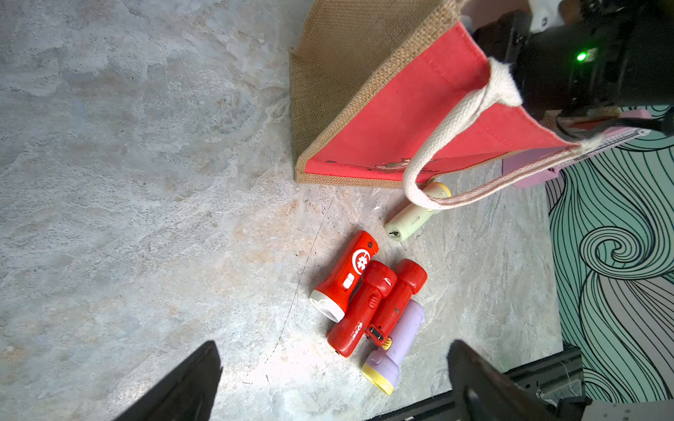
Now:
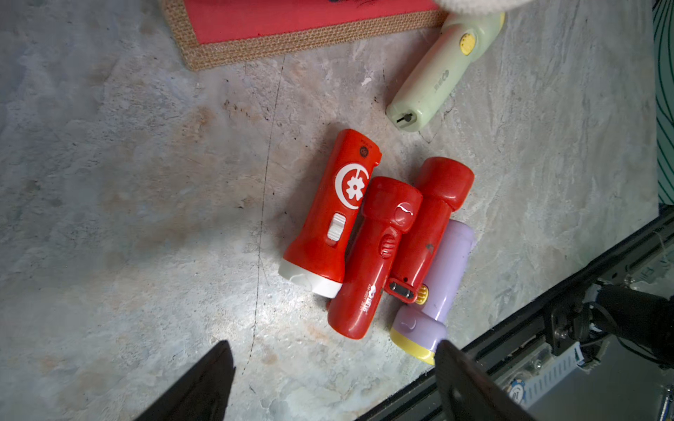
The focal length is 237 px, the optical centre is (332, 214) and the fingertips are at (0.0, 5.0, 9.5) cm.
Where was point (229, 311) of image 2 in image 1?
[271, 315]
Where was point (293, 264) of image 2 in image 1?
[322, 292]
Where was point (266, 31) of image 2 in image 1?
[335, 174]
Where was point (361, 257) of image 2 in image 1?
[356, 304]
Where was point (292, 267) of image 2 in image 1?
[320, 294]
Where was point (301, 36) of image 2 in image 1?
[349, 179]
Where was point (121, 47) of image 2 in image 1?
[269, 165]
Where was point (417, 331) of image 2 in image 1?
[382, 366]
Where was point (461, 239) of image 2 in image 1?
[416, 313]
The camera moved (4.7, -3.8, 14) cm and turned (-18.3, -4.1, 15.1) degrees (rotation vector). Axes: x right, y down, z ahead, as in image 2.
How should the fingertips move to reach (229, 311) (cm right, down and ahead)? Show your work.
In image 1: (271, 315)
Lens distortion: small
Without the rotation = (271, 315) rotated by (18.3, 4.1, -15.1) degrees = (309, 243)
Shift in x = 309 - 229 = 80 px
Pixels from centre = 309 - 332 = -23 px
Depth = (focal length * move right - pixels from centre * move ahead) / shift = (237 * 4.7 - (-23) * 14) / 80 = (1113.9 - (-322)) / 80 = 1435.9 / 80 = 17.9 cm
Right of the camera: about -7.8 cm
Down from the camera: about 6.9 cm
From the fingertips = (right, down, depth) - fingertips = (-7.8, 6.9, 17.9) - (0.0, 5.0, 9.5) = (-7.8, 1.9, 8.4) cm
Between the fingers? no
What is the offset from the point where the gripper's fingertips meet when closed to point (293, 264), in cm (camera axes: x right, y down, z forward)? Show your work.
In image 1: (322, 292)
Lens distortion: small
Without the rotation = (322, 292) rotated by (18.3, 4.1, -15.1) degrees = (349, 212)
Shift in x = 349 - 293 = 56 px
Pixels from centre = 349 - 332 = 17 px
Depth = (focal length * move right - pixels from centre * move ahead) / shift = (237 * 4.7 - 17 * 14) / 56 = (1113.9 - 238) / 56 = 875.9 / 56 = 15.6 cm
Right of the camera: about -2.6 cm
Down from the camera: about 3.1 cm
From the fingertips = (right, down, depth) - fingertips = (-2.6, 3.1, 15.6) - (0.0, 5.0, 9.5) = (-2.6, -1.9, 6.1) cm
Between the fingers? no
